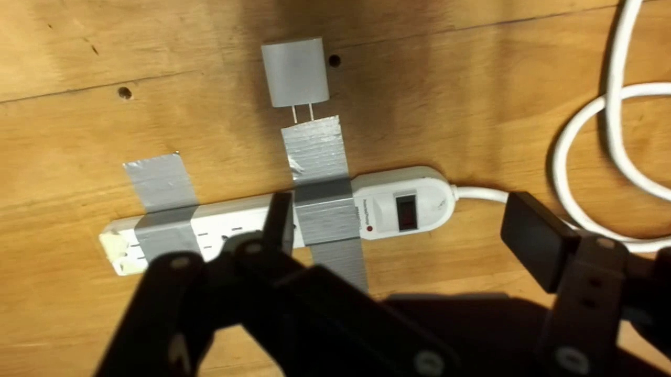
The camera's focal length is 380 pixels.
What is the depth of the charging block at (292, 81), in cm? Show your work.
Physical size ≈ 4.0 cm
Opposite edges: (268, 85), (326, 76)
Size in pixels = √((326 − 268)² + (85 − 76)²) = 59 px
Distance from the camera = focal length × physical size ÷ size in pixels = 380 × 4.0 ÷ 59 = 25.8 cm
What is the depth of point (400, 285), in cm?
37.8
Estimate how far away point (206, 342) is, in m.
0.11
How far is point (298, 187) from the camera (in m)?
0.33
